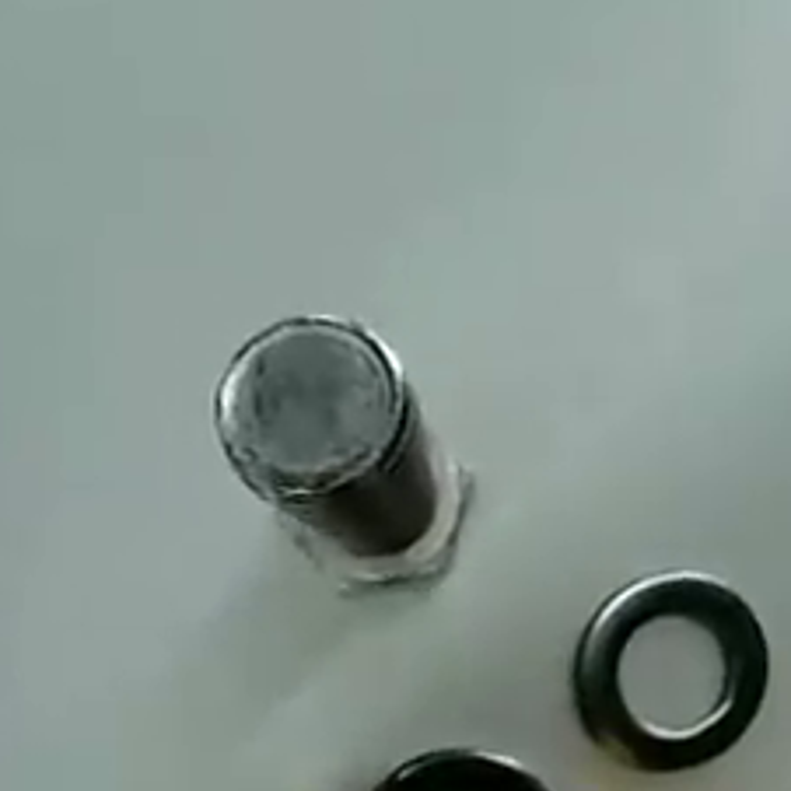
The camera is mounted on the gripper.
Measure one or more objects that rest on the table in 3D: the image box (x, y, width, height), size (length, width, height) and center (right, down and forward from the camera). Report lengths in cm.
1. small metal bolt: [214, 315, 255, 269]; [2.3, 2.2, 6.7]; [-0.3, 1.3, 10.1] cm

